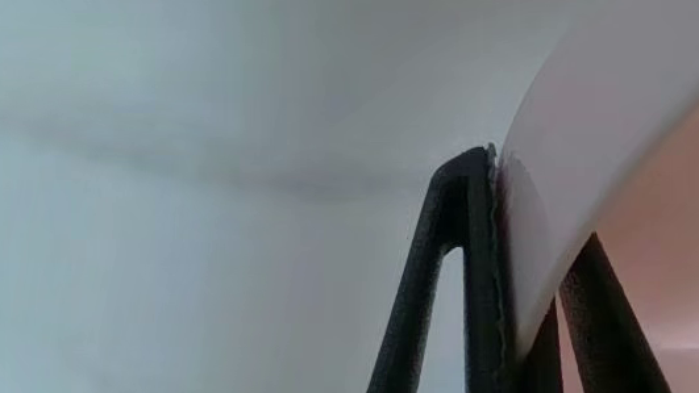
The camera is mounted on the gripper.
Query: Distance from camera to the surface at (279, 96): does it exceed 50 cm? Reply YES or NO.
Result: NO.
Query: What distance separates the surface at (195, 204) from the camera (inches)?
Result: Maybe 12.2 in.
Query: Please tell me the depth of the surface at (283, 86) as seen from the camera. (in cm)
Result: 30.5 cm from the camera.
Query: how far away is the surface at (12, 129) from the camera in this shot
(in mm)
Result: Maybe 304 mm.
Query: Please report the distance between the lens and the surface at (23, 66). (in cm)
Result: It's roughly 30.5 cm from the lens.
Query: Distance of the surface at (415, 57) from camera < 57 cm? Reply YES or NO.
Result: YES.
